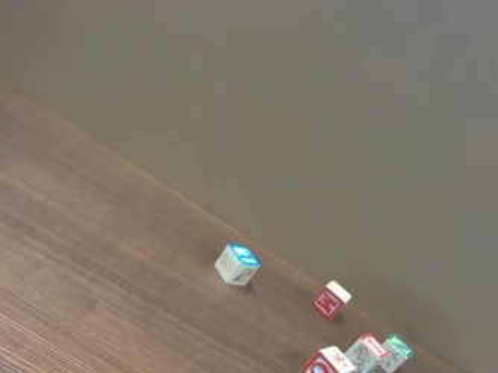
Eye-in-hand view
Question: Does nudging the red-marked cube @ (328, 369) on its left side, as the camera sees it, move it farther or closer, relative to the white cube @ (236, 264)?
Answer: farther

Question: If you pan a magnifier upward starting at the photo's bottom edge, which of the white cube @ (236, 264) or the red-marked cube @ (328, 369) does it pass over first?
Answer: the red-marked cube

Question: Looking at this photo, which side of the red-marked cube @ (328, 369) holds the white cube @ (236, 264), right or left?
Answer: left

